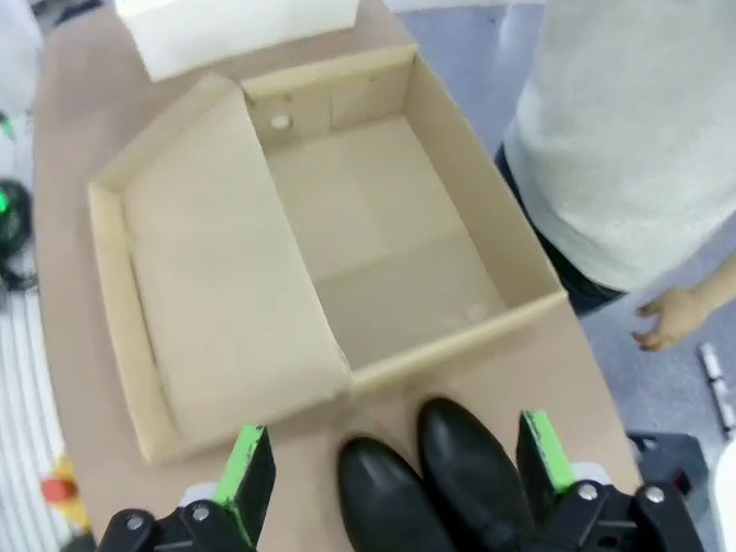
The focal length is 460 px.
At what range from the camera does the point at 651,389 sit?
4.621 ft

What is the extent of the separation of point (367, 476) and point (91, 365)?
1.053 ft

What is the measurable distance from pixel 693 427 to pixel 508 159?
4.646 feet

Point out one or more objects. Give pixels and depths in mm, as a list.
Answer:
- box (485, 215): 490 mm

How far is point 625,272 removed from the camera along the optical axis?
2.002 feet

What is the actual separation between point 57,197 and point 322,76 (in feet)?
1.25

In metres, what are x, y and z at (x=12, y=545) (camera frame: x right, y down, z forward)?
(-0.512, 0.388, 0.434)

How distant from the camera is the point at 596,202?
1.758 feet

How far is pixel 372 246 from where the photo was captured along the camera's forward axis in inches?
20.48

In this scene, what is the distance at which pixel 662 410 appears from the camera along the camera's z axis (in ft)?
4.55

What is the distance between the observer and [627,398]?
1.39 meters

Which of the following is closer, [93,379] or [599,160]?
[93,379]

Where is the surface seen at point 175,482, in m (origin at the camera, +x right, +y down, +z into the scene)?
(-0.195, 0.210, 0.407)

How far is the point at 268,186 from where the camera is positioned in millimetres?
400

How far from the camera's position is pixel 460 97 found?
6.275 feet

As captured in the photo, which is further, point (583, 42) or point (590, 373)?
point (590, 373)

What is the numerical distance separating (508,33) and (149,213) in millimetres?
2311

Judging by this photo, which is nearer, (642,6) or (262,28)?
(642,6)
